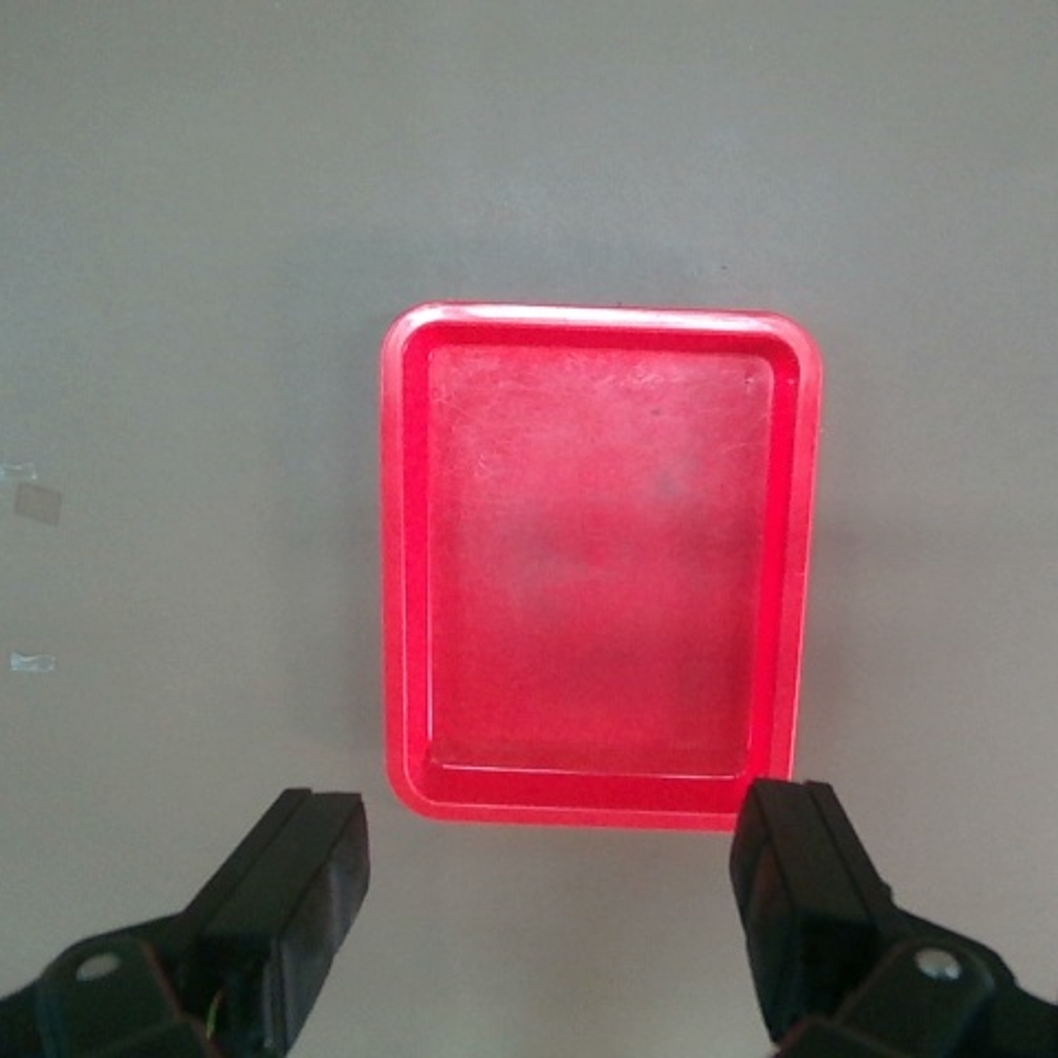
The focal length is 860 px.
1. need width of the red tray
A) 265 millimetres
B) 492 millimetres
A) 265 millimetres
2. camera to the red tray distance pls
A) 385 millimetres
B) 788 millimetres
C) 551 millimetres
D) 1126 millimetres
C) 551 millimetres
